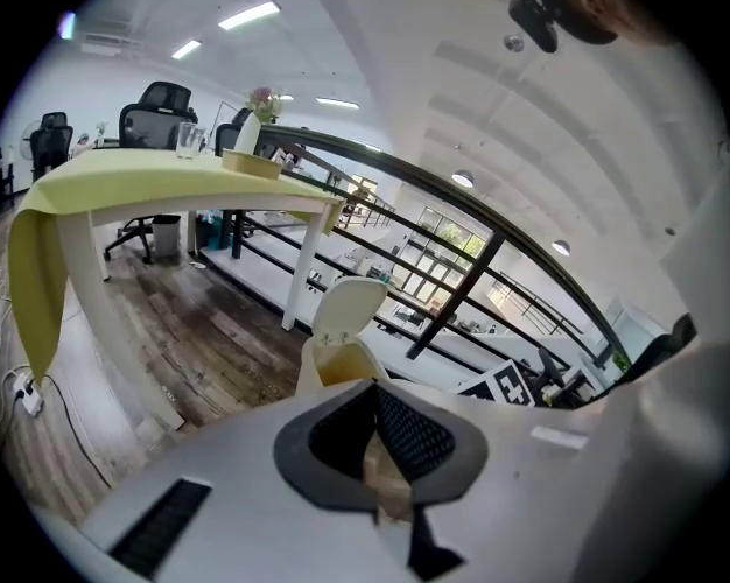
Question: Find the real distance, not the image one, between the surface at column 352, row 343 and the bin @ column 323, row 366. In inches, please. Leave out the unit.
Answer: 6.9

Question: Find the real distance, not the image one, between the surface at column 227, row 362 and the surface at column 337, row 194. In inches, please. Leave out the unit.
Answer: 37.0

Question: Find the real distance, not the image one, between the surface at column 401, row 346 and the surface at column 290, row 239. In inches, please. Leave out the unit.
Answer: 37.6

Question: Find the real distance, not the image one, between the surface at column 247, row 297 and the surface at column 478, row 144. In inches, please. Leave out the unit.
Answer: 212.7

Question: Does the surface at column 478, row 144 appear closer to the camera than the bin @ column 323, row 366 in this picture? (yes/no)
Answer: No

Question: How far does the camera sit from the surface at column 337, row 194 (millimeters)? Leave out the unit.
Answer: 784

